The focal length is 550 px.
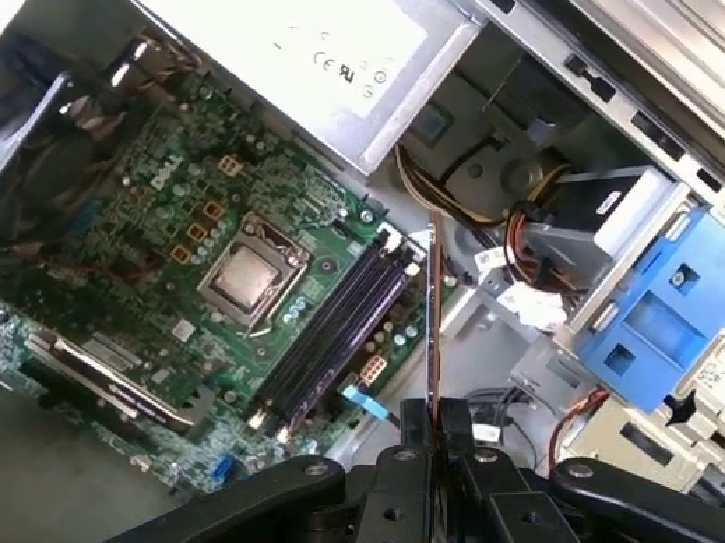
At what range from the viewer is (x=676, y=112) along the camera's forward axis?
21.6cm

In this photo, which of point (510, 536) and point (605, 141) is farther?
point (605, 141)

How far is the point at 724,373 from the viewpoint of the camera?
9.39 inches

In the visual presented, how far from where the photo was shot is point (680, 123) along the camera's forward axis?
217mm

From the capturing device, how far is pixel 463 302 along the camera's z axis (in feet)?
1.268

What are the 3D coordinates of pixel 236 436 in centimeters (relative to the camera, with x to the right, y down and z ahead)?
(-8.8, 11.6, 39.3)

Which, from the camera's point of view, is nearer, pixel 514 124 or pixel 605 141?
pixel 605 141

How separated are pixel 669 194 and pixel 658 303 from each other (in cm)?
4.6

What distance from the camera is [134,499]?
370 millimetres

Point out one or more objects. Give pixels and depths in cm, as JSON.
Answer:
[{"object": "long black sockets", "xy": [338, 332], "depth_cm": 37.6}]

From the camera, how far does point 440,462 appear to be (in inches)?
5.33

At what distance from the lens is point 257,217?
0.370m

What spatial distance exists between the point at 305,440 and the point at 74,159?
0.231 metres

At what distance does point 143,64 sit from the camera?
1.020ft

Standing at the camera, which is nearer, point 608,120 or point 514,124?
point 608,120

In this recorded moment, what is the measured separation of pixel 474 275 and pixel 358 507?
29.5 cm

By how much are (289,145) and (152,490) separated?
0.255 metres

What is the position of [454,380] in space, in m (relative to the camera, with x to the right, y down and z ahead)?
(0.068, 0.081, 0.405)
